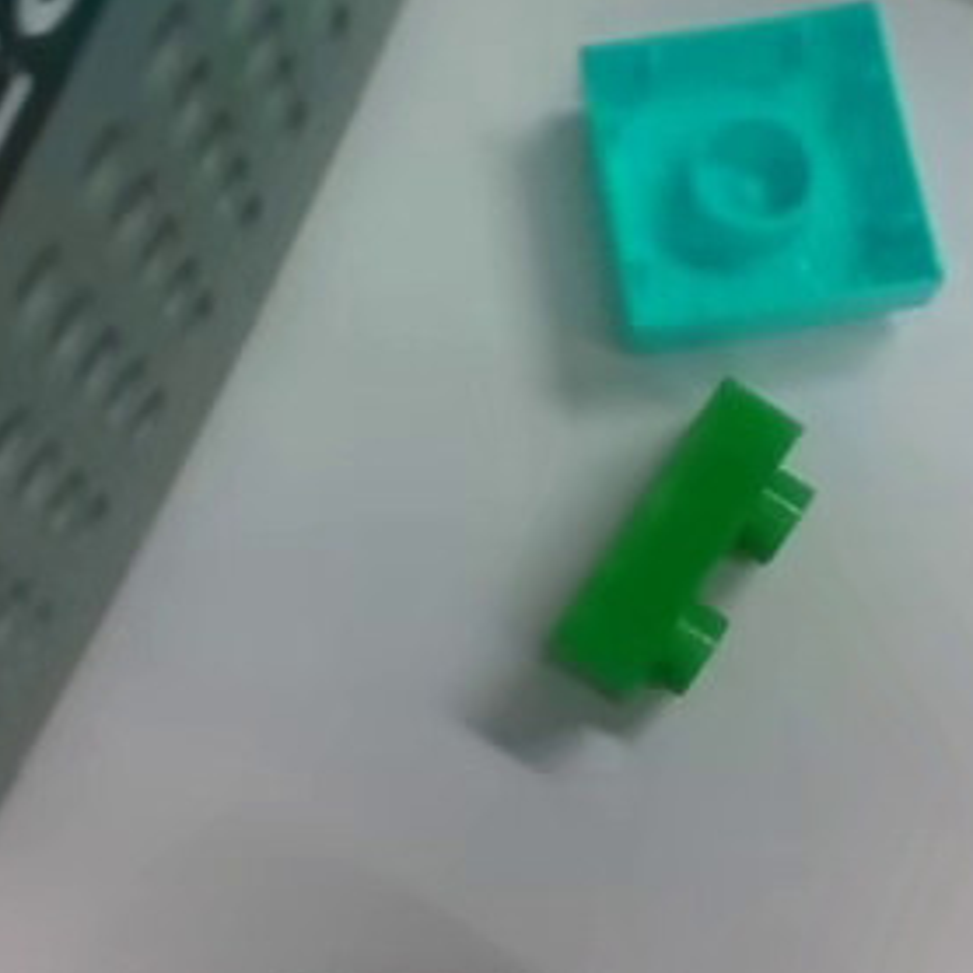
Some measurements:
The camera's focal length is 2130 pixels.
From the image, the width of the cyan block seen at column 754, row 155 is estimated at 3.1 centimetres.
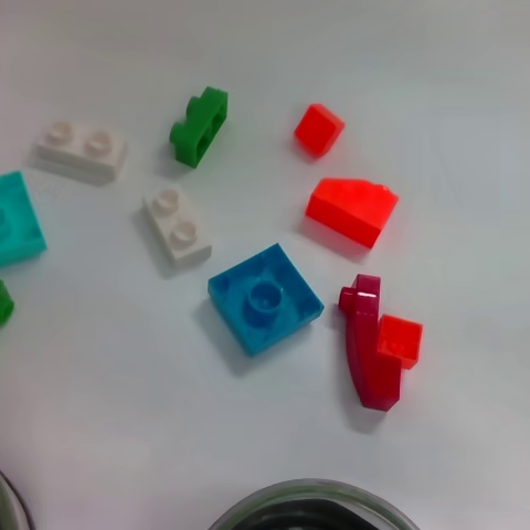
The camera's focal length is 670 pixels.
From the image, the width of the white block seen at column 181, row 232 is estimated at 1.7 centimetres.
